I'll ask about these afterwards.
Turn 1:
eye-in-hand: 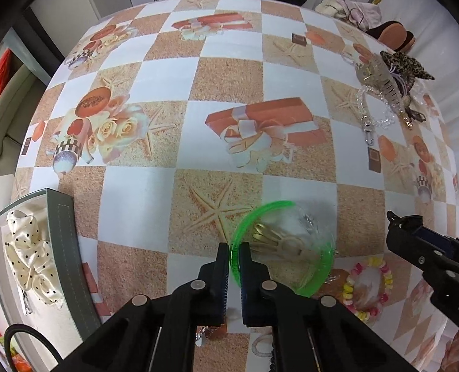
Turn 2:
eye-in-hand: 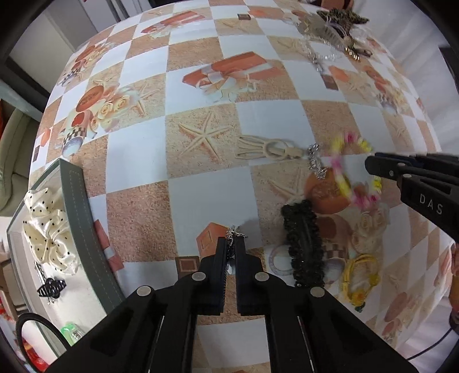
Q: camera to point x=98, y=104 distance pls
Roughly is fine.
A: It's about 6 in away.
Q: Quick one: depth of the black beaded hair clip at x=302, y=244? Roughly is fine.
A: Around 5 in.
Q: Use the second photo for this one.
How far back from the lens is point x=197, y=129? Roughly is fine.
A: Depth: 6 in.
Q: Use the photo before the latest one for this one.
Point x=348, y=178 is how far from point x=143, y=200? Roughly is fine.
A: They're about 7 in apart.
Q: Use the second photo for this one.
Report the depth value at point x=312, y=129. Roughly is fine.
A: It's roughly 6 in from the lens.
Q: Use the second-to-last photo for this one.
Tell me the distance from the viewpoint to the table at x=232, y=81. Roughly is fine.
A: I'd say 6 in.
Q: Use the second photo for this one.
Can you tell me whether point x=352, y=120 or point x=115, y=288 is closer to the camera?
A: It's point x=115, y=288.
